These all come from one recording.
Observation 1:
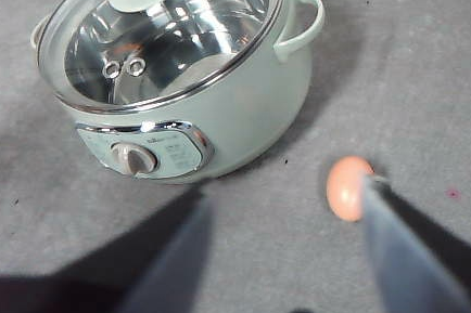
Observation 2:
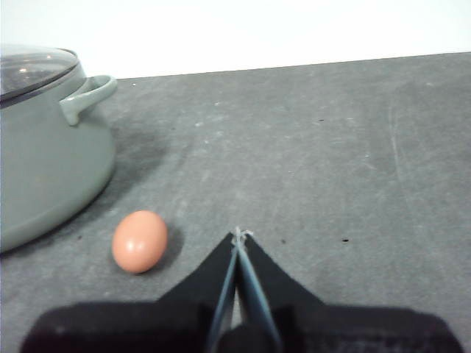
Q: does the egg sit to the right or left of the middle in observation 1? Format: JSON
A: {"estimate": "right"}
